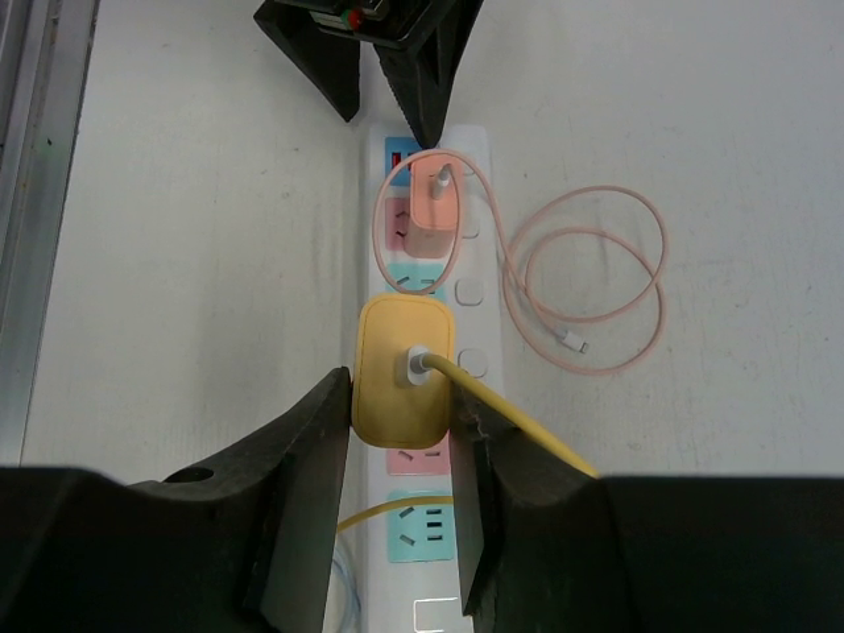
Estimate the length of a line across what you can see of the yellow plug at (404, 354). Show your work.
Physical size ≈ 4.1 cm
Endpoints: (398, 447), (408, 296)
Apparent size = √((408 − 398)² + (447 − 296)²) = 151 px
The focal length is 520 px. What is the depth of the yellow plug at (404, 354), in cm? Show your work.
Depth = focal length × physical size / apparent size = 520 × 4.1 / 151 = 14.1 cm
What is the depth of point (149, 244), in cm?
31.5
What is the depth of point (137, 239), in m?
0.315
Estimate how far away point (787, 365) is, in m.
0.344
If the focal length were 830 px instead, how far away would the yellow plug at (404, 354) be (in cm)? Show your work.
Depth = focal length × physical size / apparent size = 830 × 4.1 / 151 = 22.5 cm
